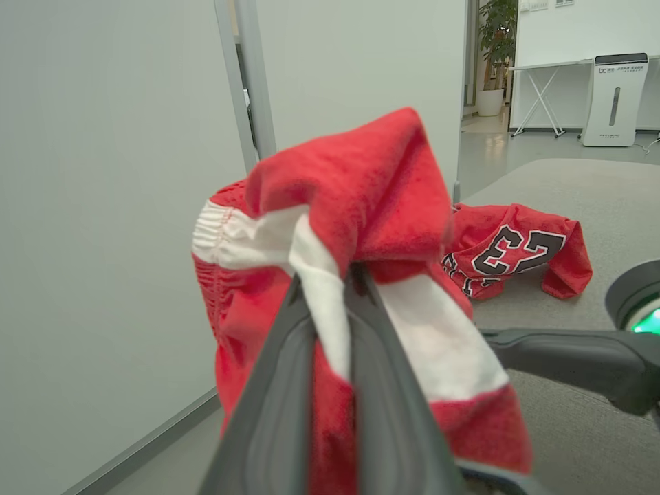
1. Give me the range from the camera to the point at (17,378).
Roughly 0.439 m from the viewpoint.
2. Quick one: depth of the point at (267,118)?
Approximately 0.655 m.
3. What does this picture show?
A gripper holds up a bunched red and white piece of fabric in a room with pale panels, while another red garment lies on a grey surface behind it.
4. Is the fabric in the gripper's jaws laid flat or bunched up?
Bunched up
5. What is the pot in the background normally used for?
Holding a plant
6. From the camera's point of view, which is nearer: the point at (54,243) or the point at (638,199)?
The point at (54,243) is closer.
